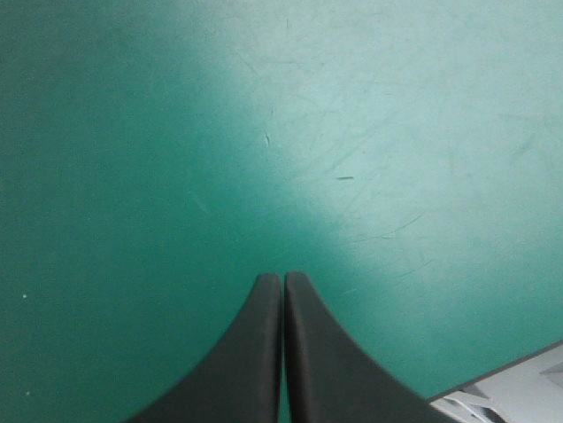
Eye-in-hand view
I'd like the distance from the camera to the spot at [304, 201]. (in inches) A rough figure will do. roughly 10 in
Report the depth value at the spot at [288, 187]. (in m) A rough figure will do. roughly 0.25 m
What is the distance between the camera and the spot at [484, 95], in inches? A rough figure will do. roughly 10 in
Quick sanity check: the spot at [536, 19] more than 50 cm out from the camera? no
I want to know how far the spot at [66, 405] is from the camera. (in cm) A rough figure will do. roughly 27 cm
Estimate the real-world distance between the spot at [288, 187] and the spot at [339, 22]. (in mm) roughly 100 mm
